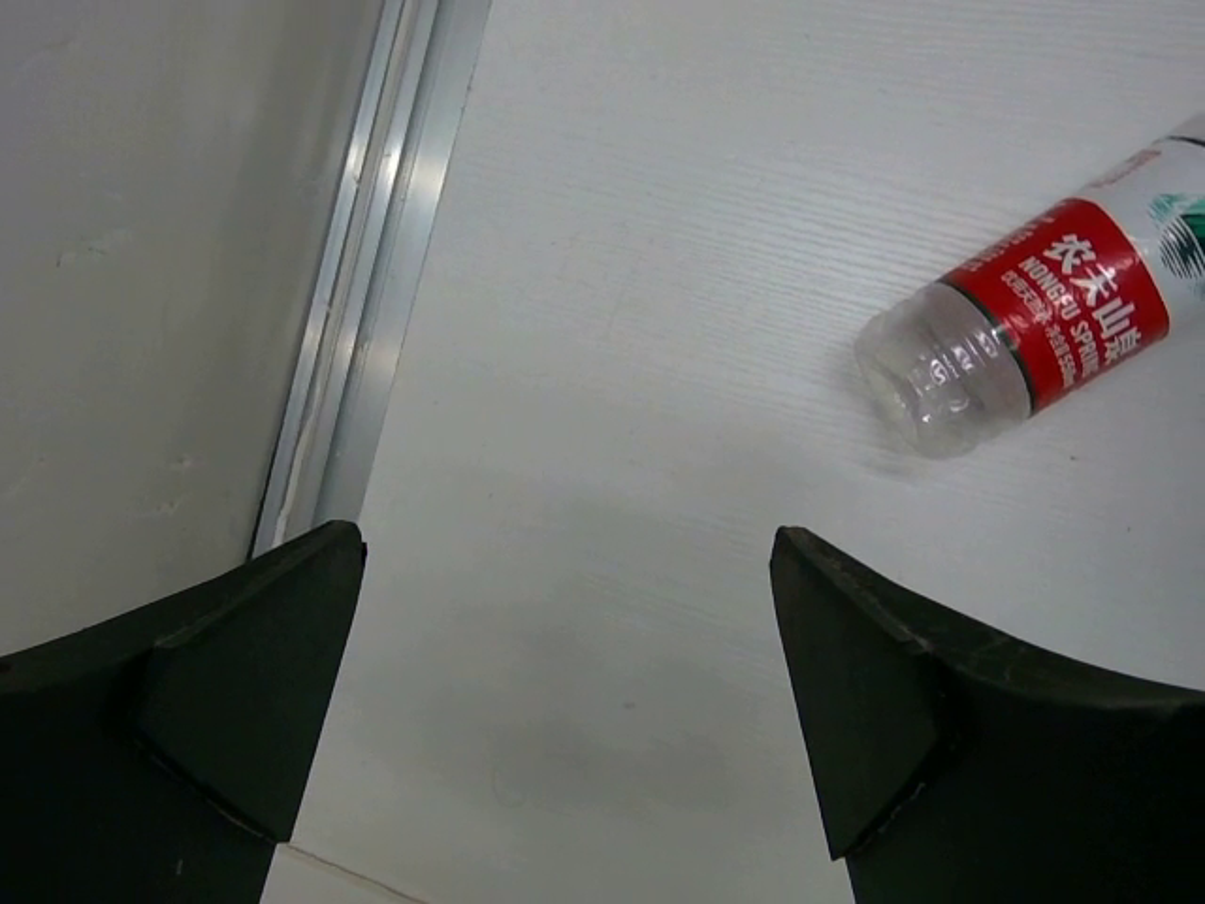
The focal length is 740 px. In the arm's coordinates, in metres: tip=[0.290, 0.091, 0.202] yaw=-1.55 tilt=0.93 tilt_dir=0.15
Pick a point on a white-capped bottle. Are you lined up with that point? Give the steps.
White-capped bottle: at (1089, 283)
Spot straight below the gripper: (652, 510)
Gap right in the image: about 0.153 m
Gap up in the image: about 0.078 m
Image right, in the arm's axes = (cos(yaw), sin(yaw)) = (cos(-1.55), sin(-1.55)) = (0.021, -1.000)
Image up, in the arm's axes = (-sin(yaw), cos(yaw)) = (1.000, 0.021)
Move = gap right * image right + gap up * image up = 0.153 * (0.021, -1.000) + 0.078 * (1.000, 0.021) = (0.081, -0.151) m
Target = tip + move = (0.290, 0.091) + (0.081, -0.151) = (0.371, -0.060) m
Distance to move = sqrt(0.081^2 + (-0.151)^2) = 0.171 m
Lined up (within 0.02 m)? 0.171 >= 0.02, so no
